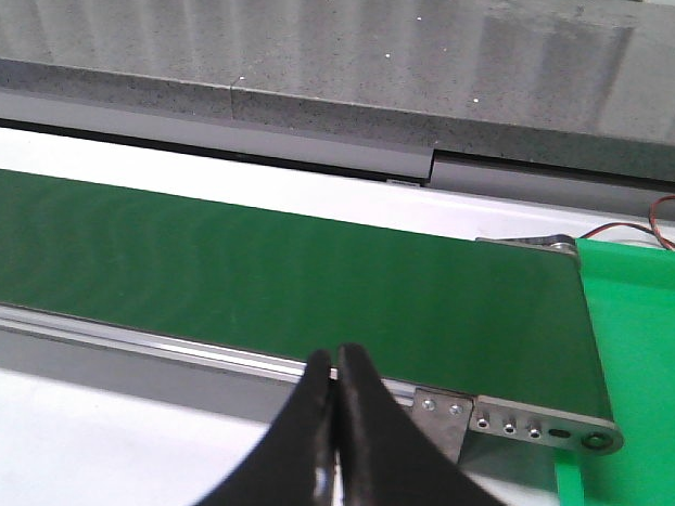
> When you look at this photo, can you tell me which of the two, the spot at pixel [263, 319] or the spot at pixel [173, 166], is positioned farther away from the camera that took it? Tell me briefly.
It would be the spot at pixel [173, 166].
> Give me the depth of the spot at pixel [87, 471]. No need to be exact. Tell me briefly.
It's 34 cm away.
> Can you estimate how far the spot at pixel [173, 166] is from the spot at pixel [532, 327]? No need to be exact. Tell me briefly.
Close to 45 cm.
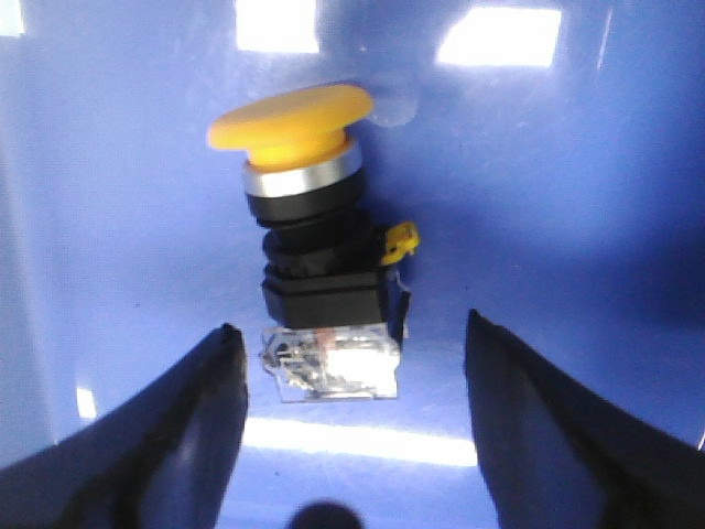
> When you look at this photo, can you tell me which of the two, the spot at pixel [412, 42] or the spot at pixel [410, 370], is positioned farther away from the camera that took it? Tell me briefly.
It would be the spot at pixel [410, 370].
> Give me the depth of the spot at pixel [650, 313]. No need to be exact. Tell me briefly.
It's 15 cm away.
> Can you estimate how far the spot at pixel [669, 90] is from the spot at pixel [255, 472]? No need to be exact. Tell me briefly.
Close to 17 cm.
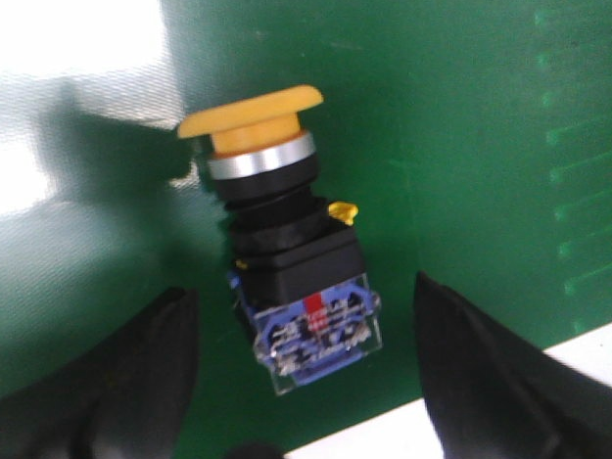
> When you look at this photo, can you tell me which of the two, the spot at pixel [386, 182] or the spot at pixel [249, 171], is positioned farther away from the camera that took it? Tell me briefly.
It would be the spot at pixel [386, 182].
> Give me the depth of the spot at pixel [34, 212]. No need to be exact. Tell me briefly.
It's 13 cm away.
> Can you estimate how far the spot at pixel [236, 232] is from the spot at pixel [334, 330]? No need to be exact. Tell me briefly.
Close to 4 cm.
